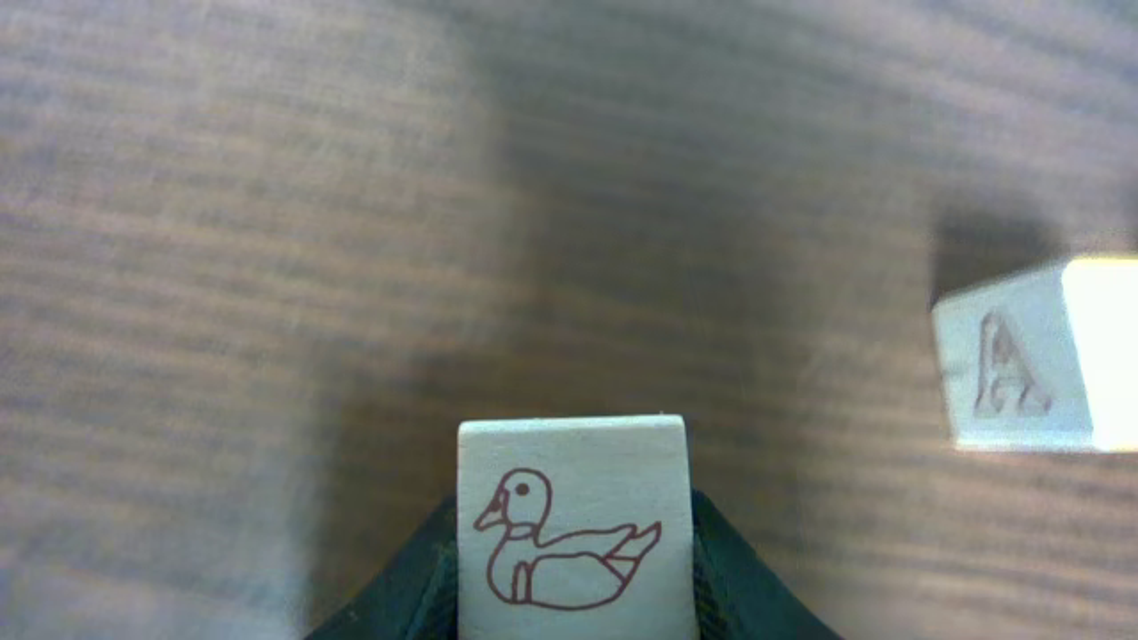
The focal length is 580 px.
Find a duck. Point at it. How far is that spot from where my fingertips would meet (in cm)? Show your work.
Where the fingertips would meet: pixel (568, 525), depth ≈ 9.5 cm
Duck: pixel (566, 571), depth ≈ 7.4 cm
Ahead = object depth − fingertip depth = 7.4 − 9.5 = -2.1 cm
Right of the fingertips ≈ 0.0 cm
Down from the fingertips ≈ -0.1 cm
Total distance = √(ahead² + right² + down²) = √((-2.1)² + 0.0² + (-0.1)²) = 2.1 cm
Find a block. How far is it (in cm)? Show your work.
Location: (575, 486)
Edge pixels: (457, 531), (690, 527)
Apparent size = √((690 − 457)² + (531 − 527)²) = 233 px
Real size ≈ 3.1 cm
Distance = focal length × real size / apparent size = 580 × 3.1 / 233 = 7.7 cm
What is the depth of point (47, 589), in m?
0.09
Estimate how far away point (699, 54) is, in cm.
12.9
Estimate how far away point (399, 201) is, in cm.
11.2
